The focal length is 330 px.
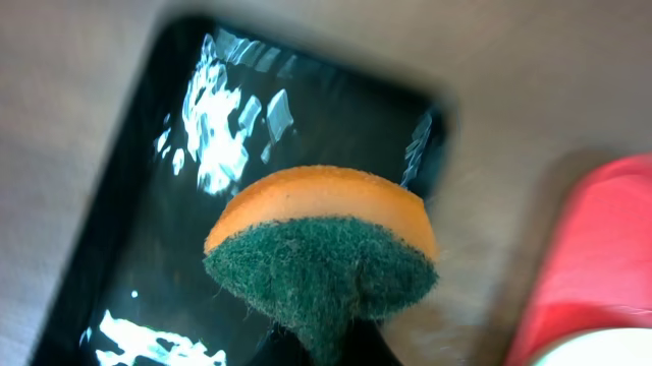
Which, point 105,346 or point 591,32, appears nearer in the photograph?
point 105,346

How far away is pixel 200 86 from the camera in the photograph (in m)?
0.237

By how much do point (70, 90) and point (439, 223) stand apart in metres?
0.285

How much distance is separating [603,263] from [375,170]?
0.189 meters

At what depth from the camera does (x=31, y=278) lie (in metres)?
0.231

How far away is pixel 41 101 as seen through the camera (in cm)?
23.6

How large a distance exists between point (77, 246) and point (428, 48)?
29.3 cm

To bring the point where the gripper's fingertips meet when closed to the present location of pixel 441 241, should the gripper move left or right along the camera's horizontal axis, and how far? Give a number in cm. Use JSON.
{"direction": "right", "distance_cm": 8.6}

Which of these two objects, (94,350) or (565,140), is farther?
(565,140)

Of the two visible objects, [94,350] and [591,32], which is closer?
[94,350]

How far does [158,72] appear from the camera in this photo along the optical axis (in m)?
0.234

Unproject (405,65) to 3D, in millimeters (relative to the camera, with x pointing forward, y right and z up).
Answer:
(248, 60, 89)

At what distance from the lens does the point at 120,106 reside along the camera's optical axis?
0.237m

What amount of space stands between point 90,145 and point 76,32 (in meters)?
0.085

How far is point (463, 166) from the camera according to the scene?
247mm

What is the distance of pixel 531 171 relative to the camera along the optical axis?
9.80 inches

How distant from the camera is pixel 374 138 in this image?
0.241 metres

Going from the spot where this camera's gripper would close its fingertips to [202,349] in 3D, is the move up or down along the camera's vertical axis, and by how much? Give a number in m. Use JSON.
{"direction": "down", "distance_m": 0.084}

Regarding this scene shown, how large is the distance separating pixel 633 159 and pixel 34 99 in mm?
447

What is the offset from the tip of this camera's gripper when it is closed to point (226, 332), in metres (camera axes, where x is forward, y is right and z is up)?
(0.138, -0.070, -0.072)

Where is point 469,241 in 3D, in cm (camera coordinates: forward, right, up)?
(24.5, 10.6, -4.3)

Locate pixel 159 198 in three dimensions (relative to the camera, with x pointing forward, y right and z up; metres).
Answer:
(0.234, -0.119, -0.011)

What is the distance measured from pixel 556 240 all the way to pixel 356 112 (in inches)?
7.07

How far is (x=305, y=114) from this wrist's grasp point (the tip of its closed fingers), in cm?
16.7

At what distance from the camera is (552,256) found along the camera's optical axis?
0.809ft
